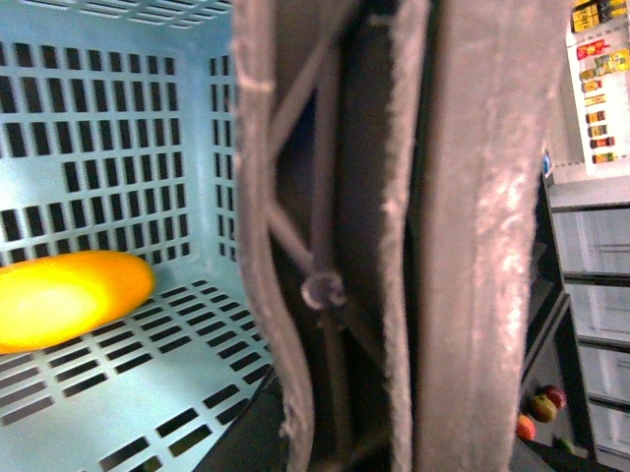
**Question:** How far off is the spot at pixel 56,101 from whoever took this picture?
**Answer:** 0.253m

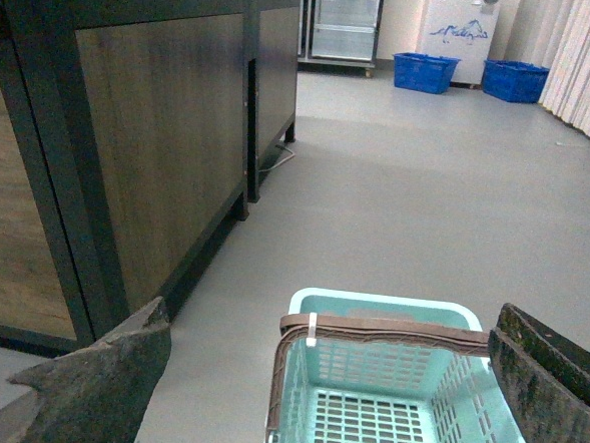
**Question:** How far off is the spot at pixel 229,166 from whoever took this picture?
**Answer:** 1.053m

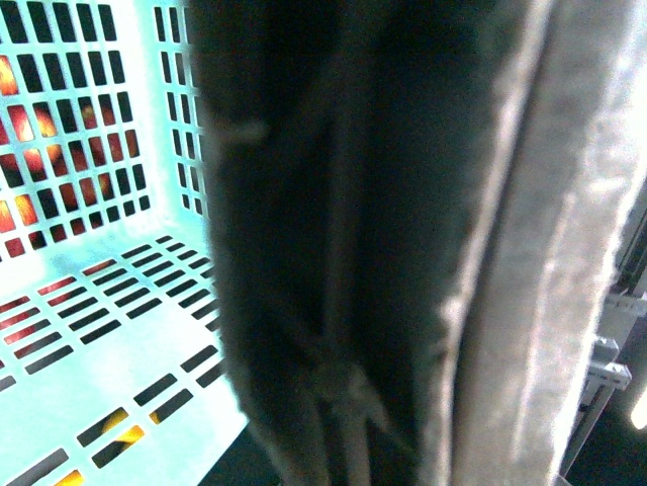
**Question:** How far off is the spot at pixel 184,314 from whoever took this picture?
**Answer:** 0.253m

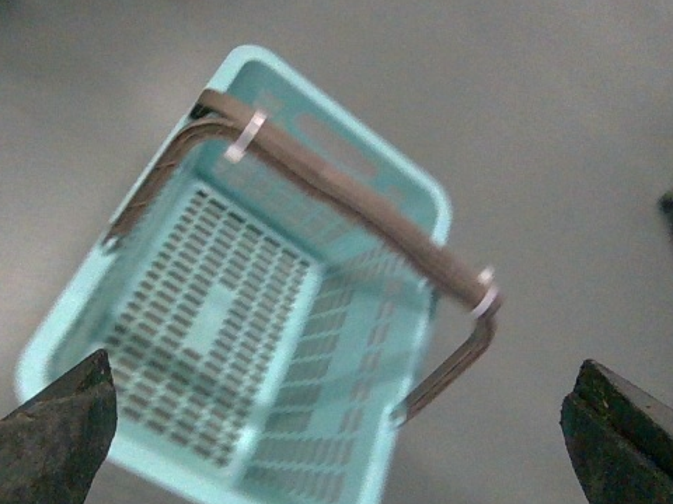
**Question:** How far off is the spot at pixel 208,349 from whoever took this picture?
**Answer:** 0.596m

